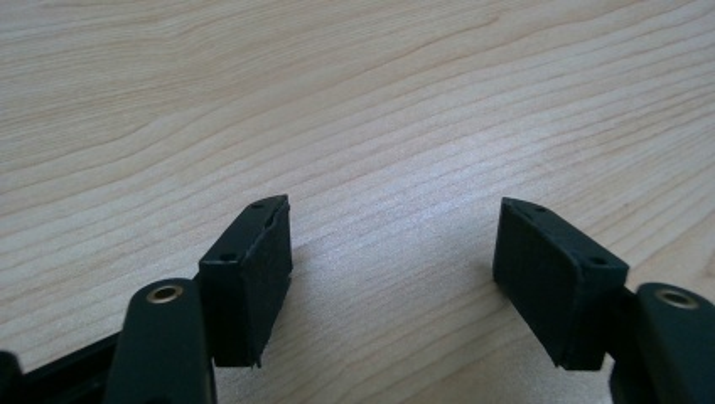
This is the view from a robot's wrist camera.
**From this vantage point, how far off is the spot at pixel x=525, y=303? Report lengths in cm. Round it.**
8 centimetres

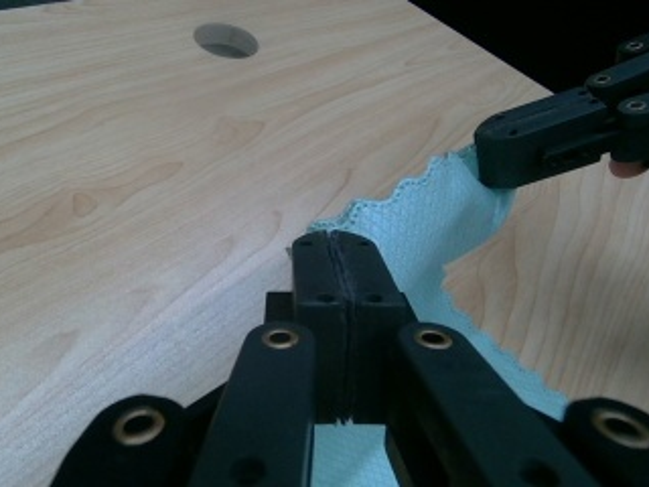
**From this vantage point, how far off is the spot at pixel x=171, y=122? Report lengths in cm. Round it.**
26 centimetres

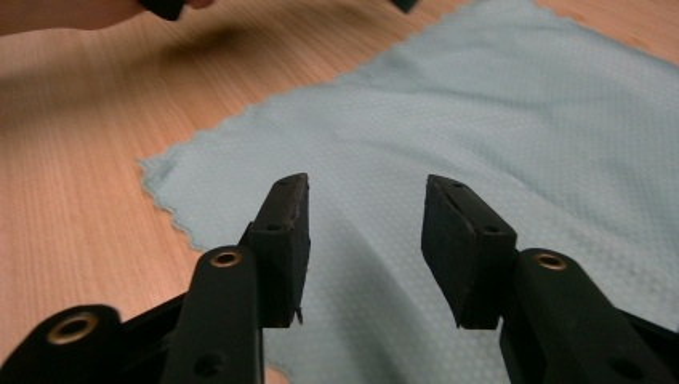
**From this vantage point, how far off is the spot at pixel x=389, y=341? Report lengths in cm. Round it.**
11 centimetres

